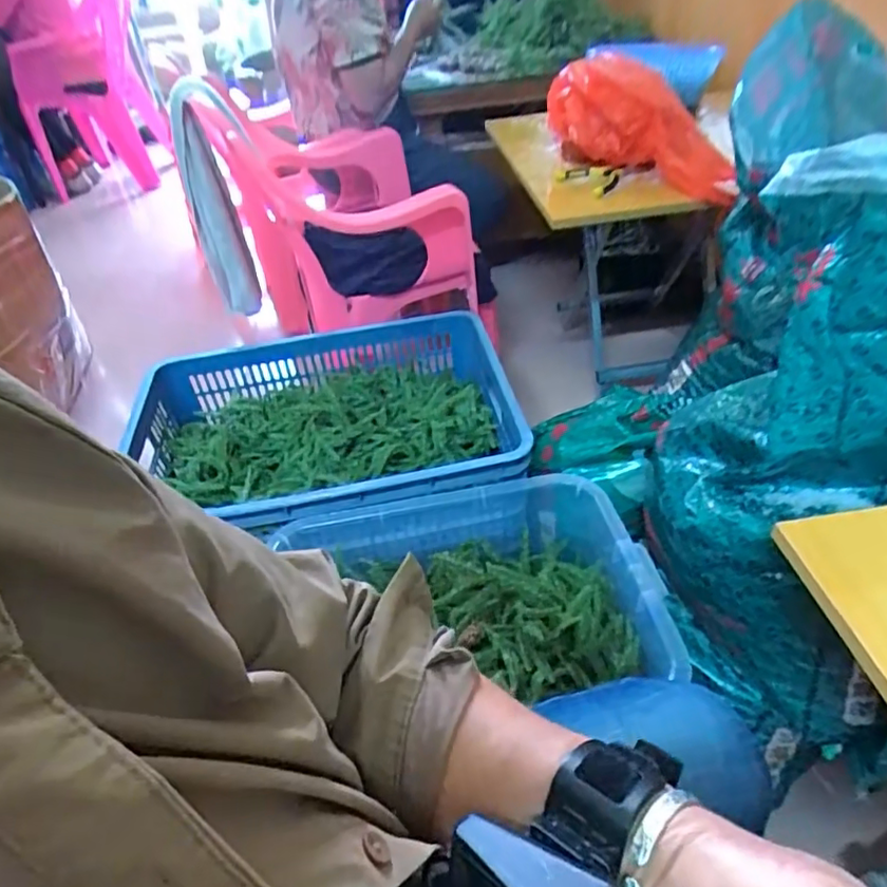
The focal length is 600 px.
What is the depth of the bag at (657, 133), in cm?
94.8
